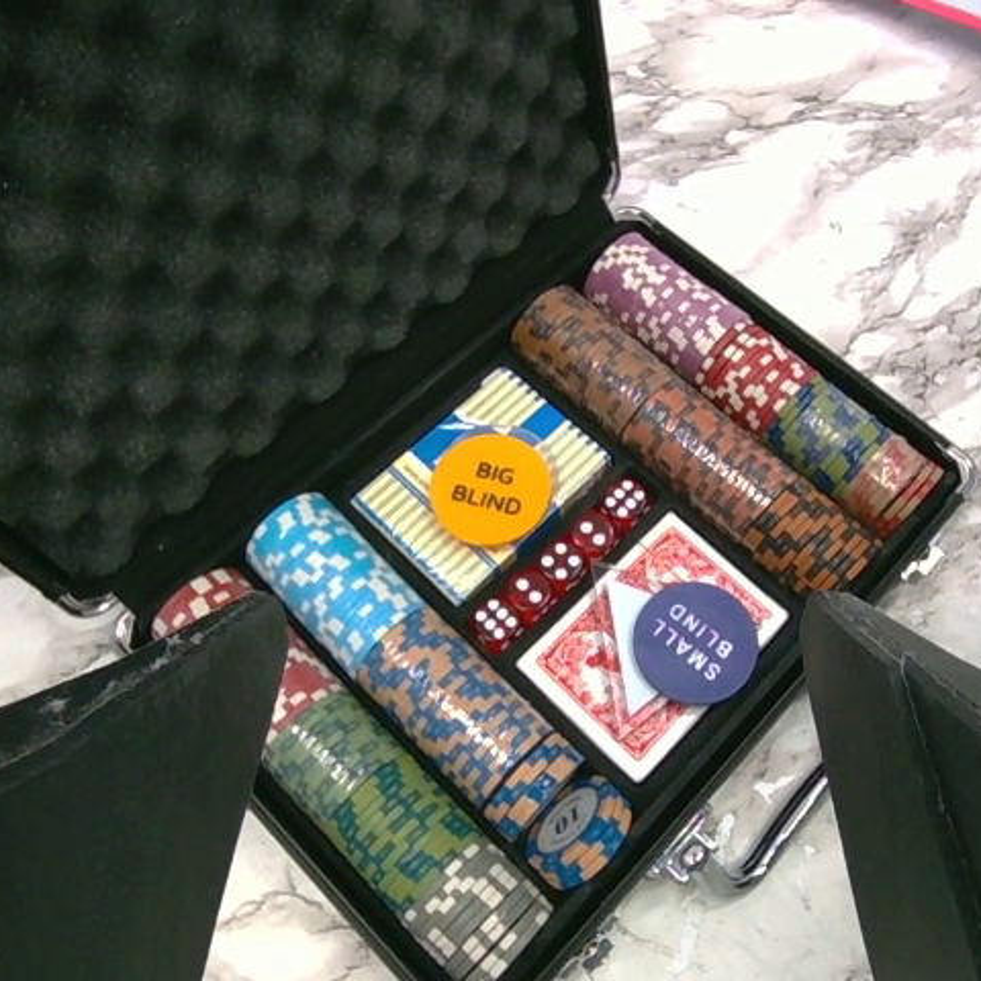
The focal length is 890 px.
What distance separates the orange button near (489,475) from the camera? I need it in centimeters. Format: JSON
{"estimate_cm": 36.0}
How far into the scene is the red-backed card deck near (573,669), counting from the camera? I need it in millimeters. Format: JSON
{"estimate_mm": 342}
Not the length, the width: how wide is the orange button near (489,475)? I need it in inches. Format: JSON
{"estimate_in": 1.9}
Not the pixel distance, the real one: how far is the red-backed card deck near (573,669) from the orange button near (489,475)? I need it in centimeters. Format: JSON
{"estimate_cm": 8.5}
